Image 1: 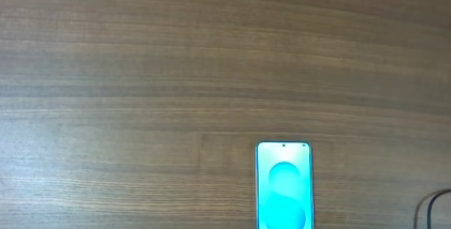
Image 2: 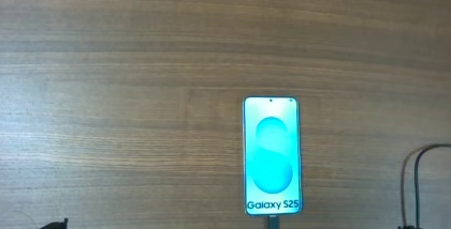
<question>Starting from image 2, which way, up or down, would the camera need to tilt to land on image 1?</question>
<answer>up</answer>
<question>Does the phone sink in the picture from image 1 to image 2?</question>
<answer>no</answer>
